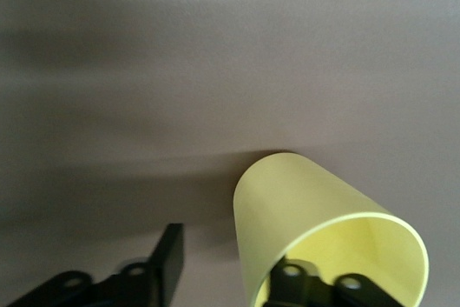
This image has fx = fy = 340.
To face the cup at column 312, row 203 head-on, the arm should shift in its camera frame up.
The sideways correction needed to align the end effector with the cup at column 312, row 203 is 37 millimeters to the right.
